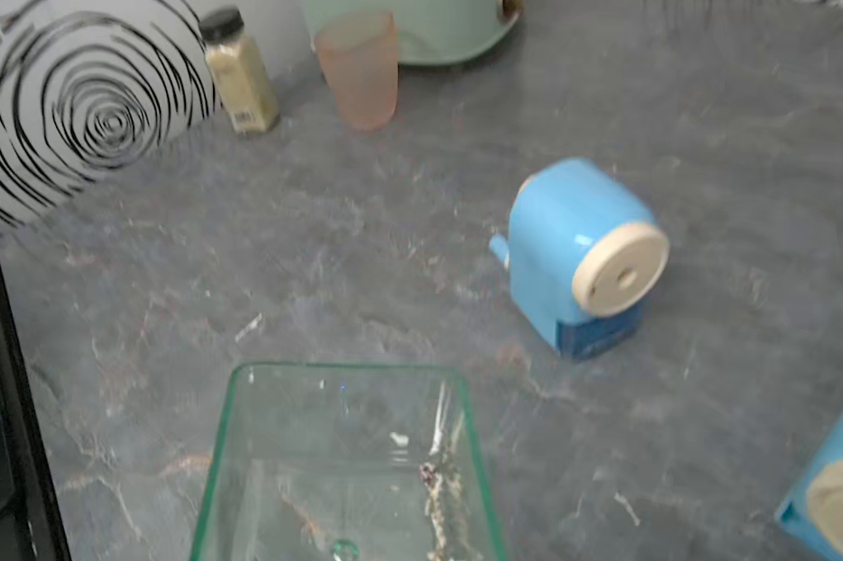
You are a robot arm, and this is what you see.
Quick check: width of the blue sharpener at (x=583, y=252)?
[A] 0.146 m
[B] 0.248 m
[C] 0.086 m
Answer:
[C] 0.086 m
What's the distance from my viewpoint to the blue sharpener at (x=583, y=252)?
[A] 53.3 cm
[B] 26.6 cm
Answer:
[B] 26.6 cm
